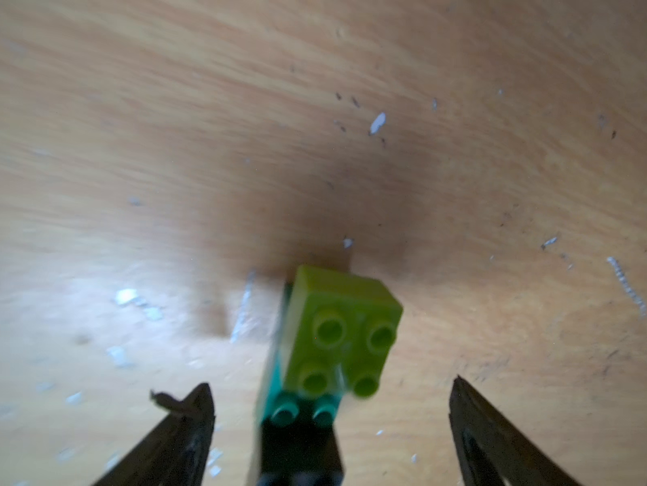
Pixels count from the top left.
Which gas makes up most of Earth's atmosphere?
Nitrogen
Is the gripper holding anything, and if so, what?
Nothing, as far as can be seen
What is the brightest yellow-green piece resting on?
The lime brick is resting on top of a teal brick.
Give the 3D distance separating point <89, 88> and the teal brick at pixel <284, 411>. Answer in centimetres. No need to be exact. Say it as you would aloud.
Twelve centimetres
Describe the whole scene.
A few toy building bricks sit on a scuffed wooden surface, with a lime one on top of a teal one and a very dark one at the bottom edge. The tips of two dark gripper fingers show at the lower left and lower right. The wood has scattered pale chips and scratches.
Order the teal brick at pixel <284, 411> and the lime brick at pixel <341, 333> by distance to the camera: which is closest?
The lime brick
